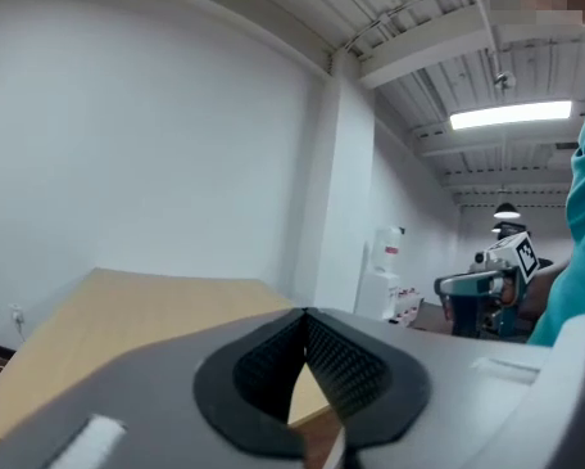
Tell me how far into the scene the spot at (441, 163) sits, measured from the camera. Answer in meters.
3.07 m.
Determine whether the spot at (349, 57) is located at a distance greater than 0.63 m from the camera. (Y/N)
Y.
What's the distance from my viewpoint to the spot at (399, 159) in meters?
2.29 m.
